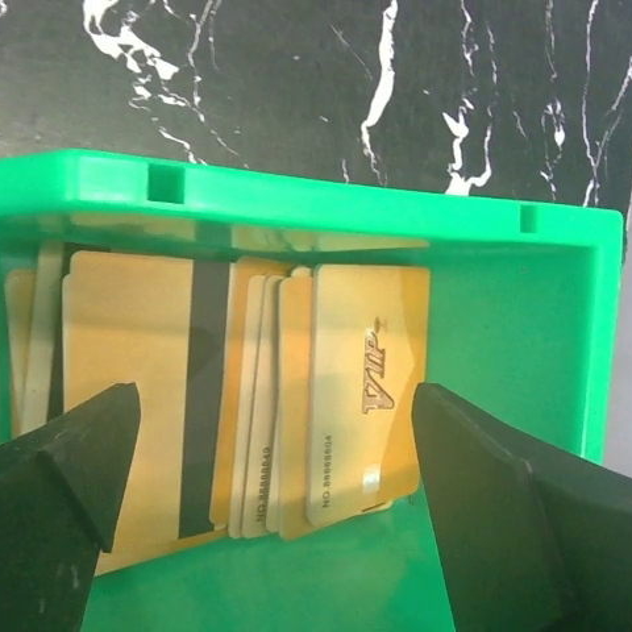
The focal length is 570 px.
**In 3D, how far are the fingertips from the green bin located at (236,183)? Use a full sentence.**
The green bin located at (236,183) is located 2.5 inches from the end effector's fingertips.

